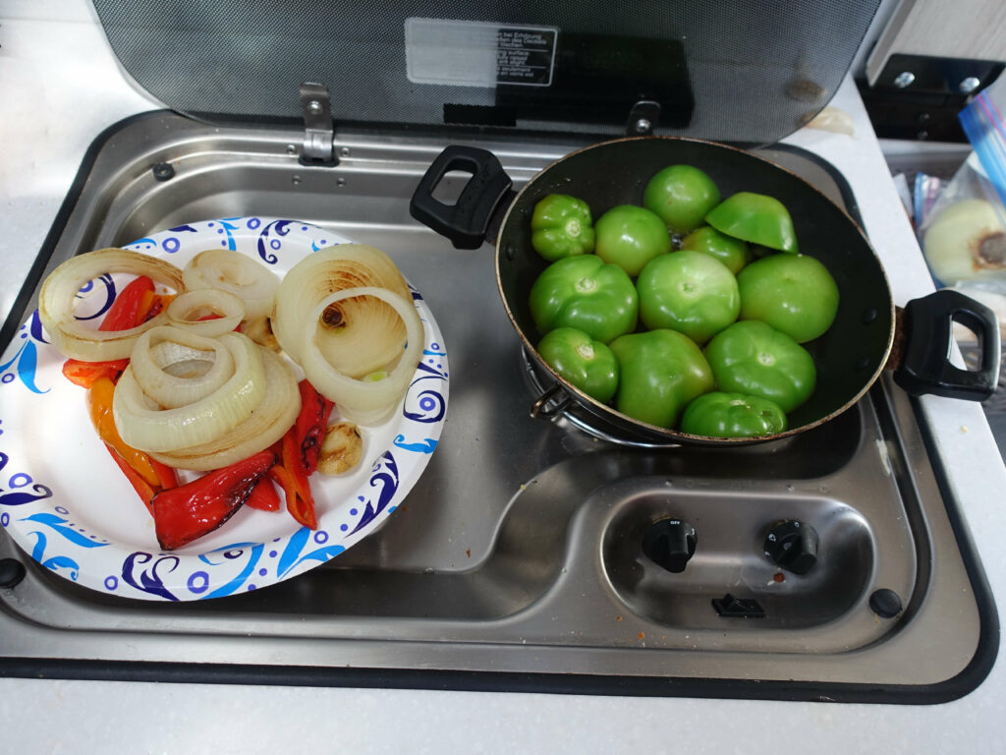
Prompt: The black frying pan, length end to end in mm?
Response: 391

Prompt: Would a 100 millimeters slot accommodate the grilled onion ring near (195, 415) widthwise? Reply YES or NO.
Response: YES.

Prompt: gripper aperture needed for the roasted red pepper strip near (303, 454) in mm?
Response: 22

